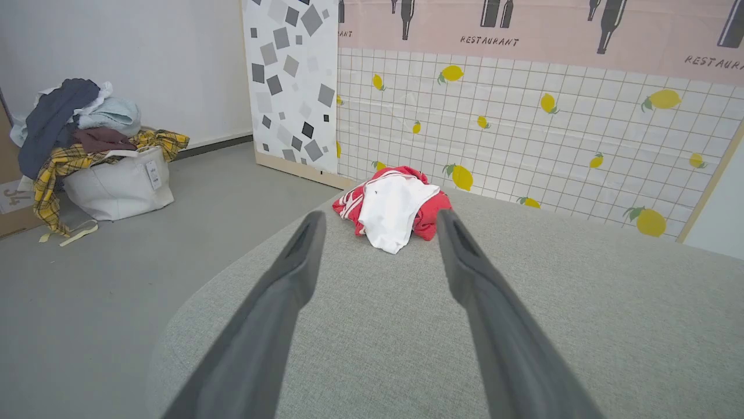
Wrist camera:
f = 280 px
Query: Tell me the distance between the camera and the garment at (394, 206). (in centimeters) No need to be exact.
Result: 39 cm
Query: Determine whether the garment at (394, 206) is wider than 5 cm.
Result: yes
